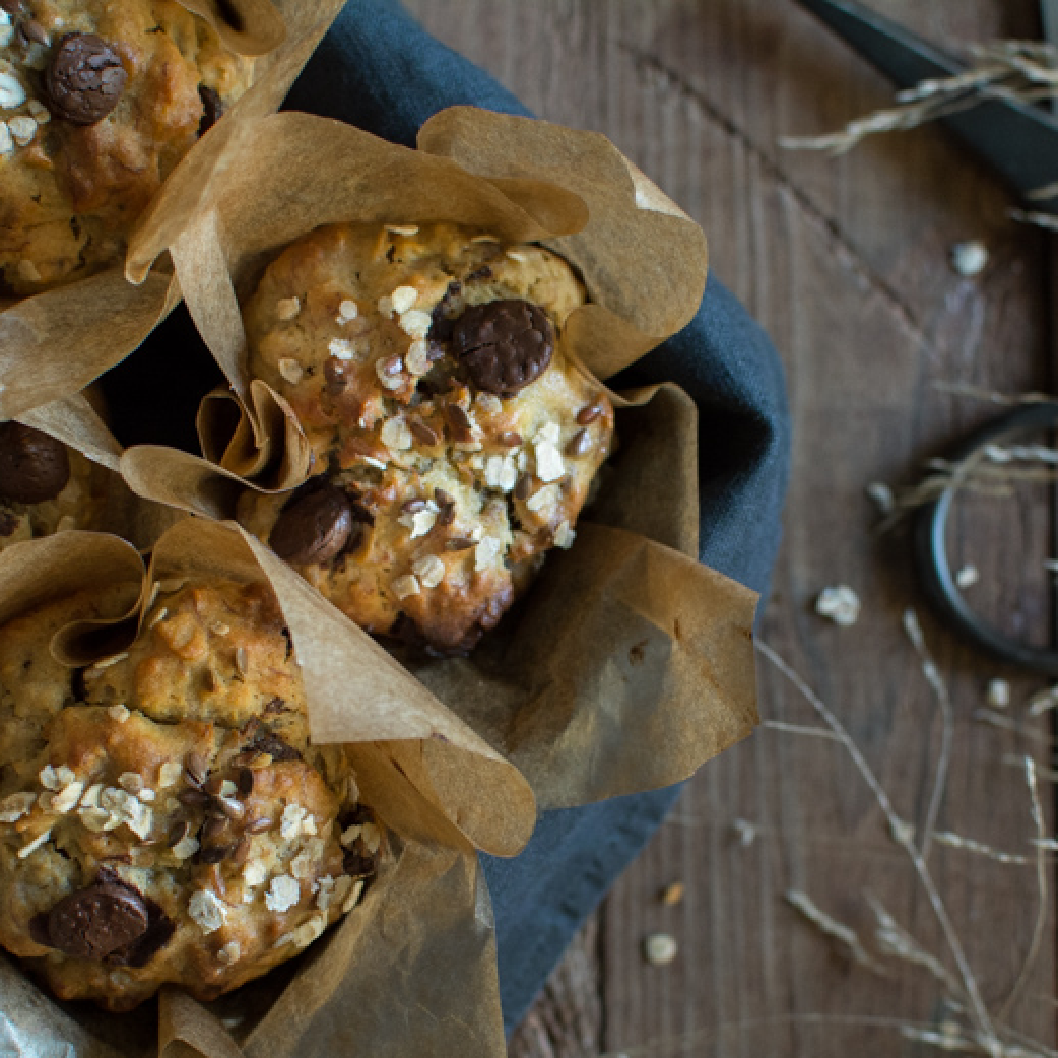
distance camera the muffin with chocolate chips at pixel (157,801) 303 millimeters.
